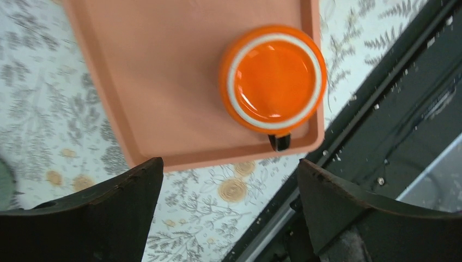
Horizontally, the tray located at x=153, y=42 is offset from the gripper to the left.
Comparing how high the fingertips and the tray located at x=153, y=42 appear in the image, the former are lower.
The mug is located 0.08 m from the end effector's fingertips.
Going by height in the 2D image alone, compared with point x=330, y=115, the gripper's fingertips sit lower.
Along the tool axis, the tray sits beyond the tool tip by 0.15 m.
